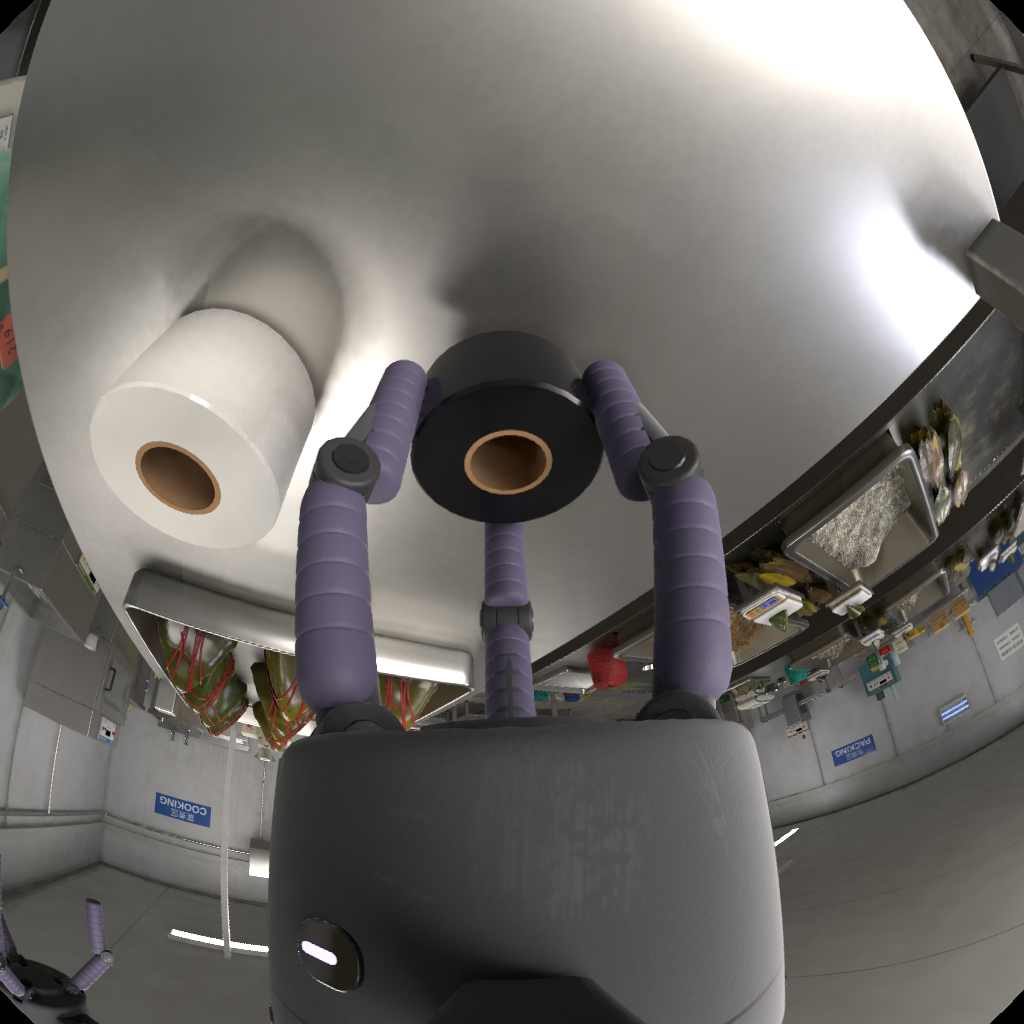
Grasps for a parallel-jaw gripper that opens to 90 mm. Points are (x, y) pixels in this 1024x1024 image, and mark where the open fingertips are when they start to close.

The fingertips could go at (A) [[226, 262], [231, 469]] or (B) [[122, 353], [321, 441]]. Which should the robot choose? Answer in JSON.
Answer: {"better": "B", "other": "finger_hits_object"}

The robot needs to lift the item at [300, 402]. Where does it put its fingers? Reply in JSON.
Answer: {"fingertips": [[125, 359], [298, 482]]}

